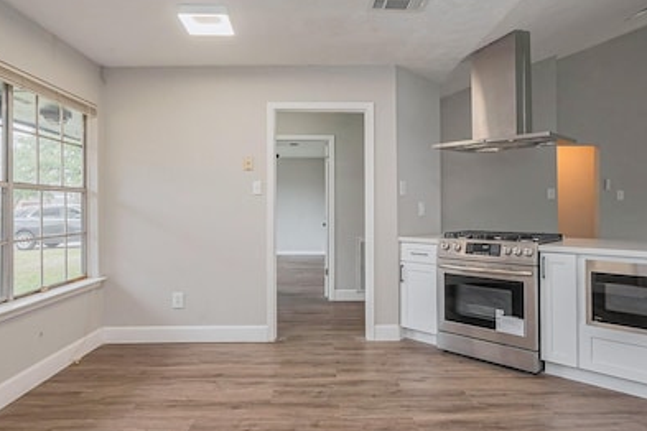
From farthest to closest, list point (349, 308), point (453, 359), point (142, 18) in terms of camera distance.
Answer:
point (349, 308) → point (453, 359) → point (142, 18)

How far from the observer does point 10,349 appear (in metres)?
2.72

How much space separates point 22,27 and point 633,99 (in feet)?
20.7

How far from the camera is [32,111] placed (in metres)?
3.02

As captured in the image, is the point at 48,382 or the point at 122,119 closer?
the point at 48,382

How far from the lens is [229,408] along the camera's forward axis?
103 inches

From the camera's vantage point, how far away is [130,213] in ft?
12.7

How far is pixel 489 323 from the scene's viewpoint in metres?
3.40

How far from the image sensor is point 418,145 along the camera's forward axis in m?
4.17

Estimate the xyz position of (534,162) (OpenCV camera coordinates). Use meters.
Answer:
(2.51, -0.64, 5.57)

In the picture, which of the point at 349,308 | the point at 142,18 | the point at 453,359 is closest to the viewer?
the point at 142,18

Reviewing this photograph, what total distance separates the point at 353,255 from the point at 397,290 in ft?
5.44

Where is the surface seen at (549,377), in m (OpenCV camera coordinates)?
(1.50, 1.07, 3.14)

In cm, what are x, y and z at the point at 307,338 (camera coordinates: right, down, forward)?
(-14, 105, 404)

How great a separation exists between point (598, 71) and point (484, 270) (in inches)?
150

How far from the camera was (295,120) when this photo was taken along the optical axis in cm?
558

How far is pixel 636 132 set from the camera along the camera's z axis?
5725 mm

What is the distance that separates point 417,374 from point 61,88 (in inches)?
123

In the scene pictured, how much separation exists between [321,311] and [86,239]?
2.43 meters

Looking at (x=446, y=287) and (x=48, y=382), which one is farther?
(x=446, y=287)

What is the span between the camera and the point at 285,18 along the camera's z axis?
286cm

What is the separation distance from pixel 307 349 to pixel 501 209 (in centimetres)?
320

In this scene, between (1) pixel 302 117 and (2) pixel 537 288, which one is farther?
(1) pixel 302 117
